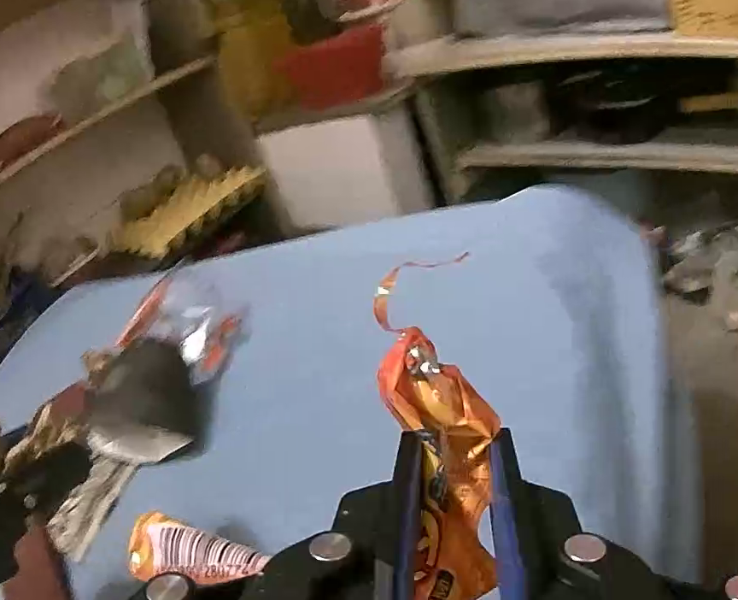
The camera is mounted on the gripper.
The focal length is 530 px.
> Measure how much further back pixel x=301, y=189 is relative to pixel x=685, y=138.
around 13 inches
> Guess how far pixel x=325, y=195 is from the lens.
around 41 inches
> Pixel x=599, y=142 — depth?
around 32 inches
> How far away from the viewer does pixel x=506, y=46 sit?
around 32 inches
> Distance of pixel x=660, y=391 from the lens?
around 10 inches
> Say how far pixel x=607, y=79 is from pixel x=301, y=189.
around 25 inches
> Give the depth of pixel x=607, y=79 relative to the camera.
around 31 inches
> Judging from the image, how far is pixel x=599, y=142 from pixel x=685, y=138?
around 6 inches
